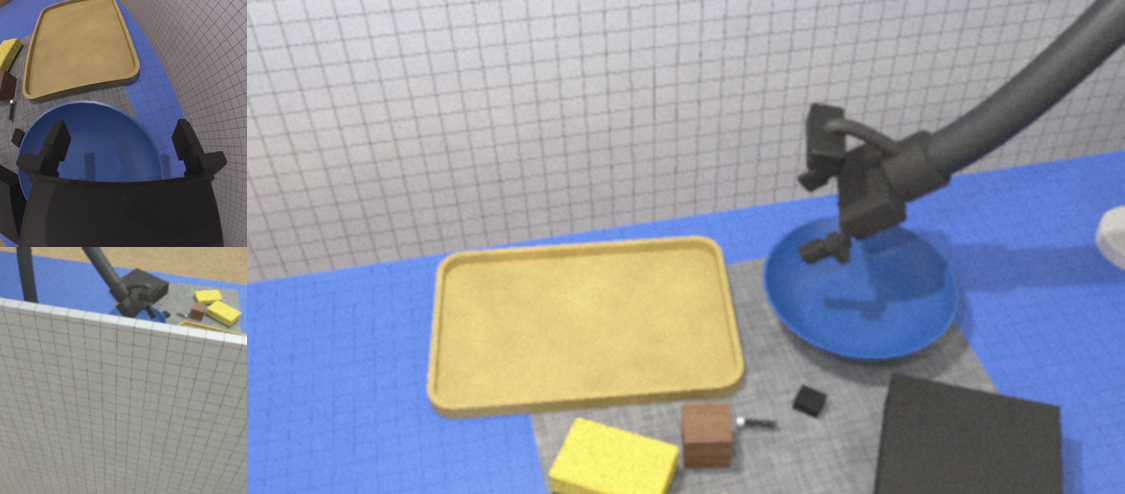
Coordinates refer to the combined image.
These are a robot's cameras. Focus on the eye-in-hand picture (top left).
Operator: Give me the depth of the bowl at pixel (96,144). [mm] Answer in JSON.
Robot: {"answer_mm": 167}
Operator: How far is point (232,203) from me, looking through this camera? [mm] Answer in JSON.
Robot: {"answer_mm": 273}
Operator: Can you see whether the block at pixel (18,137) or the tray at pixel (78,49) is farther from the camera? Answer in JSON.
Robot: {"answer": "tray"}
Operator: Okay, how far behind point (52,214) does the box at pixel (5,193) sit? [mm] Answer in JSON.
Robot: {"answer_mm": 67}
